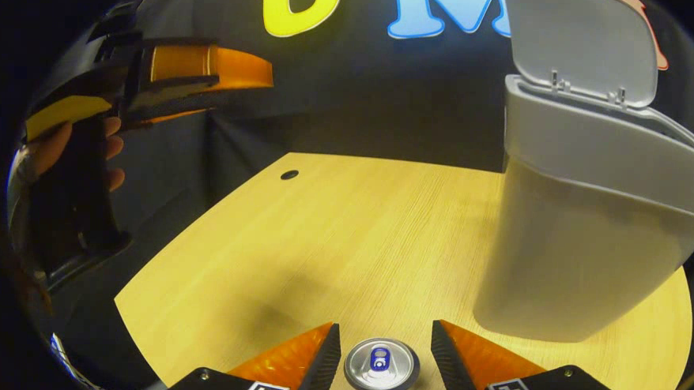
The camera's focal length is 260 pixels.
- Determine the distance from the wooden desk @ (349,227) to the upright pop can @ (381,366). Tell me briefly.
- Around 30.4 centimetres, point to point.
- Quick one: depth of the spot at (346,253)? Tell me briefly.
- About 36.8 centimetres from the camera.
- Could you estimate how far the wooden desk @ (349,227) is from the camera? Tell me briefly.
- I'd estimate 42.0 centimetres.
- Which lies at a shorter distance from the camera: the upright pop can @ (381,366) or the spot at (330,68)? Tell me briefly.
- The upright pop can @ (381,366) is nearer the lens.
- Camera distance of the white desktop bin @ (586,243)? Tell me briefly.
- Its depth is about 10.5 centimetres.
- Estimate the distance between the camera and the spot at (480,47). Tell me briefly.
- It's about 34.4 centimetres away.
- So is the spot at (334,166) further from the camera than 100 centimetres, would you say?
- No
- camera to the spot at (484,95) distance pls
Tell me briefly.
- It's 40.3 centimetres away.
